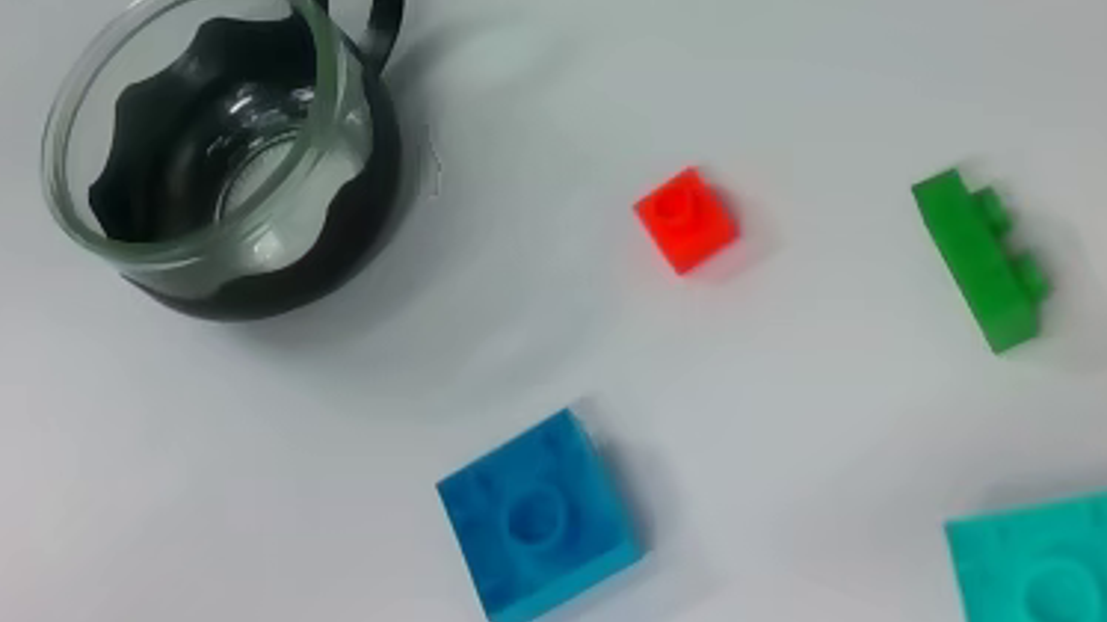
the blue block @ column 543, row 525 grasp width (cm): 3.2
the blue block @ column 543, row 525 depth (from camera) (cm): 34.8
